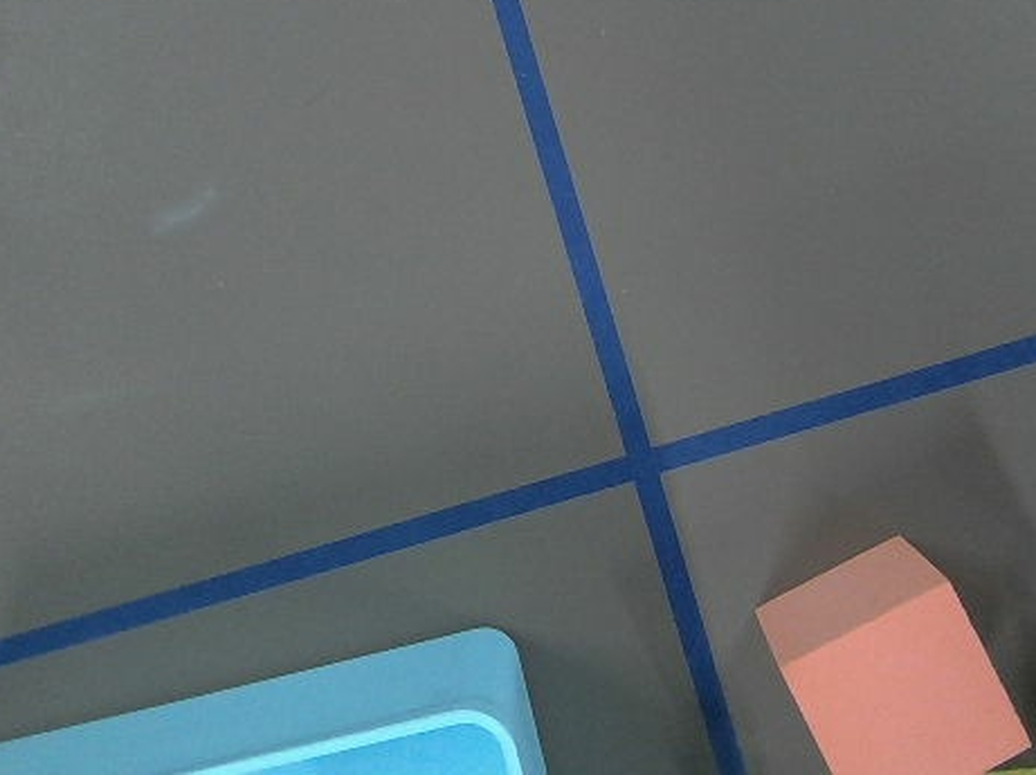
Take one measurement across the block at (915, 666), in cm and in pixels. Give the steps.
Physical span: about 6.0 cm
Edges: (808, 720), (977, 636)
Span in the image = sqrt((977 - 808)^2 + (720 - 636)^2) = 189 px
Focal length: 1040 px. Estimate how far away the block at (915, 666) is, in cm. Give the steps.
Depth = focal length * physical span / span in the image = 1040 * 6.0 / 189 = 33.0 cm
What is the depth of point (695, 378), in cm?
39.4
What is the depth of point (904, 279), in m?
0.395
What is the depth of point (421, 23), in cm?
39.4
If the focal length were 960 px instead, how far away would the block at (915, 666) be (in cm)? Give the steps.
Depth = focal length * physical span / span in the image = 960 * 6.0 / 189 = 30.5 cm
